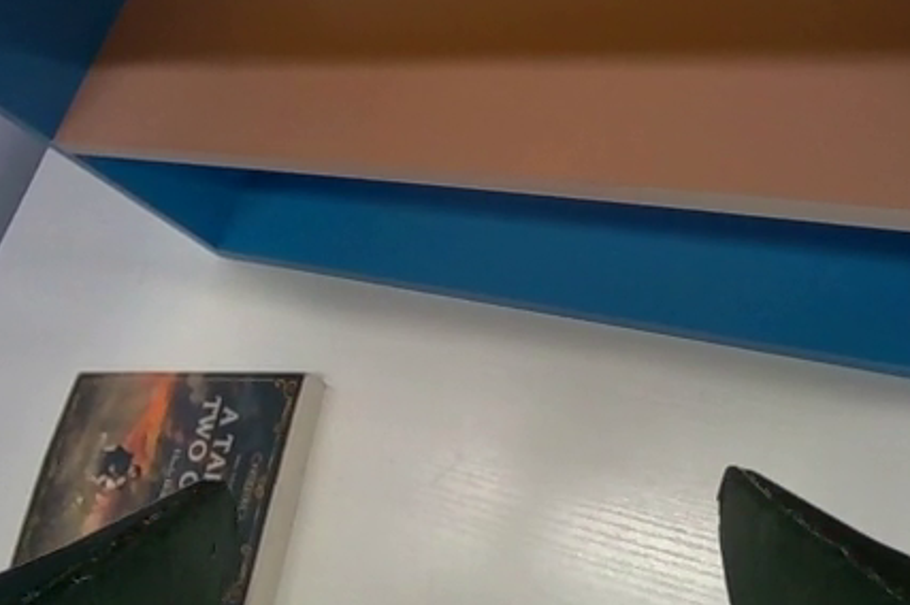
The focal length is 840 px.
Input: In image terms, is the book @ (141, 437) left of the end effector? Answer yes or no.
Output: yes
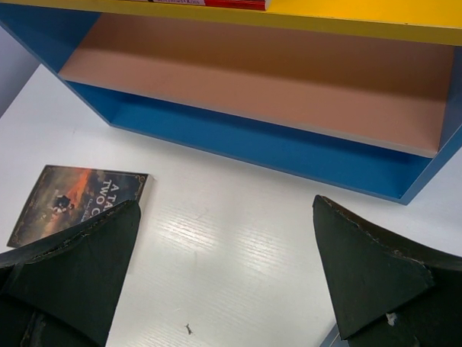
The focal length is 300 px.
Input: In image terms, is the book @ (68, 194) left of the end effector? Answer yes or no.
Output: yes
